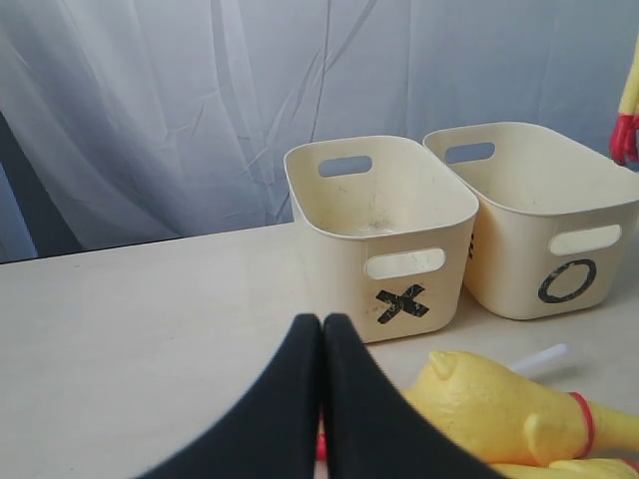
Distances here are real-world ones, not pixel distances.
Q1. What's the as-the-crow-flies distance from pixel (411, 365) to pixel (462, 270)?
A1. 4 inches

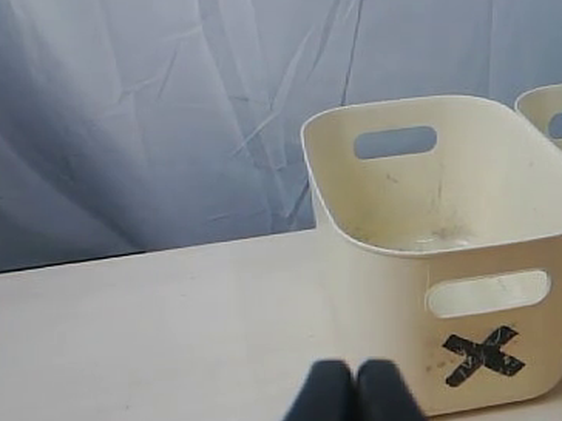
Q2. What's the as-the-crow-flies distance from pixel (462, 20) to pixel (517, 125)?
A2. 10 inches

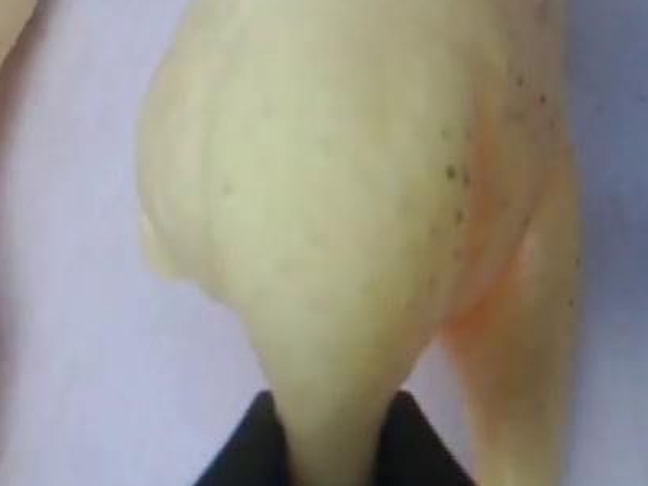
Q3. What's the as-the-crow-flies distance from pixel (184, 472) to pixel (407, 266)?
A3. 5 inches

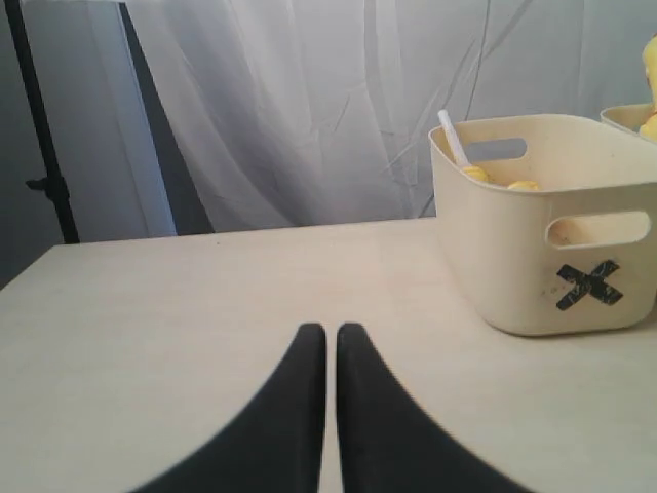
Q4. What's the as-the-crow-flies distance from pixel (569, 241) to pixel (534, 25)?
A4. 13 inches

